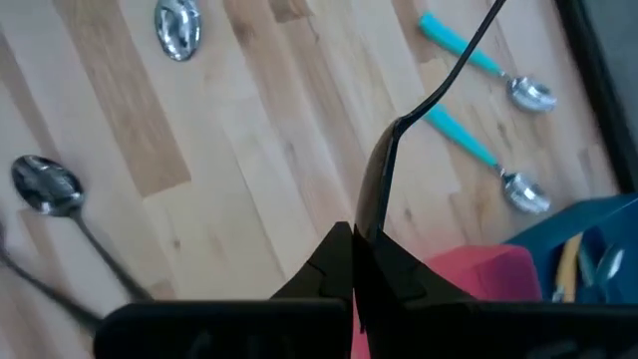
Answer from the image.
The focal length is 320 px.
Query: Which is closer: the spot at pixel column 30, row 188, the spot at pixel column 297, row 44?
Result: The spot at pixel column 30, row 188.
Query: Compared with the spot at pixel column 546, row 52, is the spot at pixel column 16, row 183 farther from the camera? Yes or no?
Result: No.
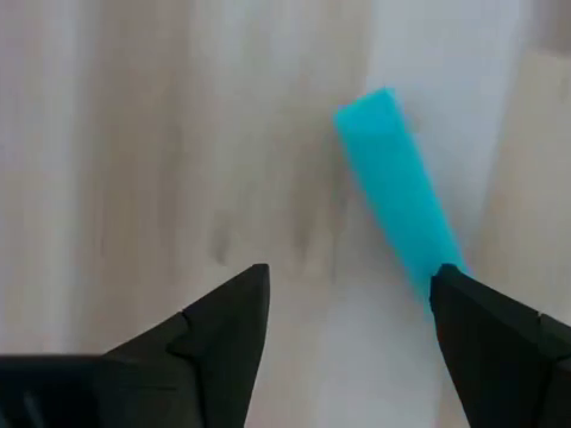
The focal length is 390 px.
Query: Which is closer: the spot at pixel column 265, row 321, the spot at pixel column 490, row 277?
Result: The spot at pixel column 265, row 321.
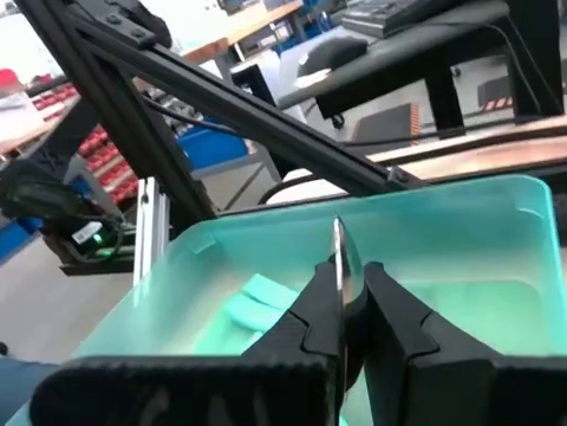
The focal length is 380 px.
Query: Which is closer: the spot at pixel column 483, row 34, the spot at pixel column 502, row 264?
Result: The spot at pixel column 502, row 264.
